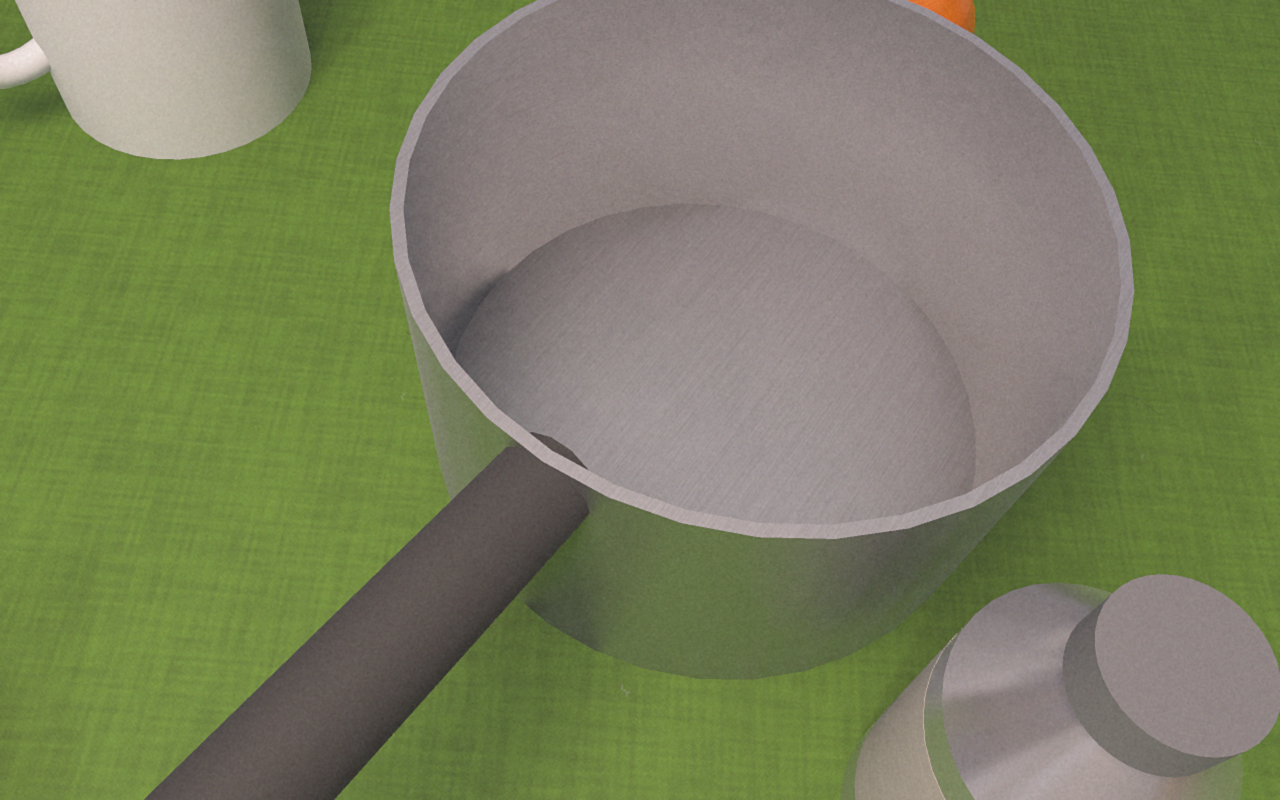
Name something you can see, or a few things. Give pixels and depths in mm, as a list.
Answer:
- pot (708,349): 343 mm

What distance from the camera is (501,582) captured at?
7.97 inches

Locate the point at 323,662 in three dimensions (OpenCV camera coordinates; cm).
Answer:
(-5.2, 4.3, 18.2)

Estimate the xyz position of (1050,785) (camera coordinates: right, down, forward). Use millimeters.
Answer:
(70, 66, 190)

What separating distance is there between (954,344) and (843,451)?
5.3 cm

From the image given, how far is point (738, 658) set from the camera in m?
0.277

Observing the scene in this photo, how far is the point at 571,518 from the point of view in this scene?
217 millimetres

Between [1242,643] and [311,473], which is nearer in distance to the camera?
[1242,643]

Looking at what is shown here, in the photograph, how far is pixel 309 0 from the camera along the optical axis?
41.8cm

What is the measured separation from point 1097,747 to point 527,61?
212 mm

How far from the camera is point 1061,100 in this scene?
0.420 m

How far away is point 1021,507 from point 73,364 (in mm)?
283

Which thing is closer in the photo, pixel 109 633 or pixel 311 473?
pixel 109 633

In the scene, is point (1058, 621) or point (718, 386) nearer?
point (1058, 621)

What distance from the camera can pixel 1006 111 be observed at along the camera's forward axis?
0.957 feet

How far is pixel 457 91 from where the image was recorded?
0.274 metres

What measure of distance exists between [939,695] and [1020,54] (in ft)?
1.003

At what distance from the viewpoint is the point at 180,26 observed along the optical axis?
0.331 meters
